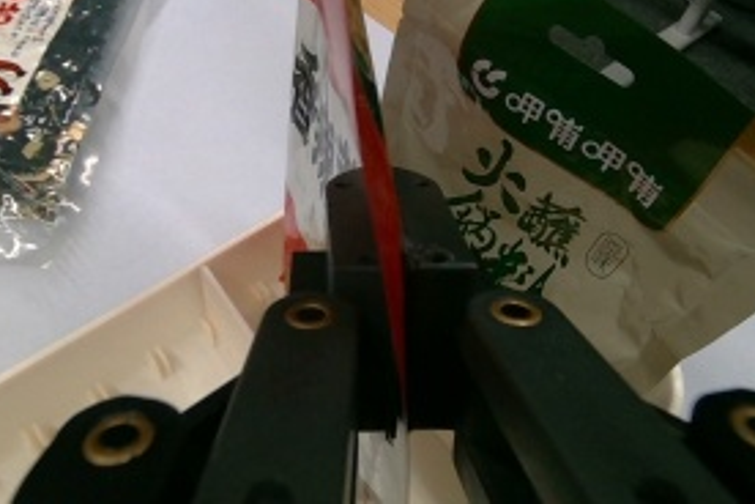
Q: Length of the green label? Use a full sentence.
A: End to end, the green label spans about 7.2 cm.
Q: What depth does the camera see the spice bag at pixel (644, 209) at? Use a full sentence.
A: The spice bag at pixel (644, 209) is at a depth of 15.5 cm.
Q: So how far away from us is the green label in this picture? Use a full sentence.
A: The depth of the green label is 15.3 cm.
